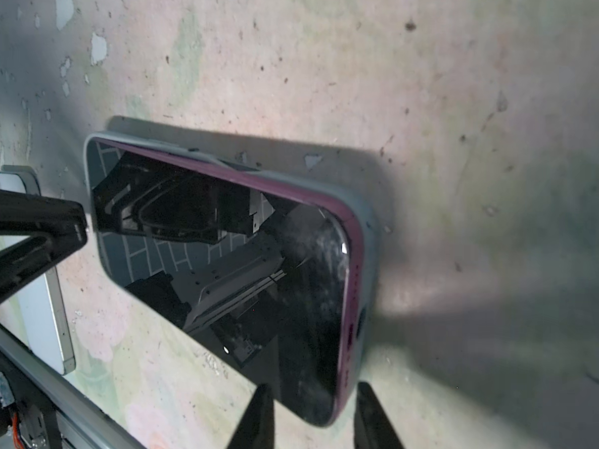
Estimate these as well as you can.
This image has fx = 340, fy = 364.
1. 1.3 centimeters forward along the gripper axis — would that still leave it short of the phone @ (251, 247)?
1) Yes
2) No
1
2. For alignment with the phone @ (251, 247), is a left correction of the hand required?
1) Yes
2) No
1
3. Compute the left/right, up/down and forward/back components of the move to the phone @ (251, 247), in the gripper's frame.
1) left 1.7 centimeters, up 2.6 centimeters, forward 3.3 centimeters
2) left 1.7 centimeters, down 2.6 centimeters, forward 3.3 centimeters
1
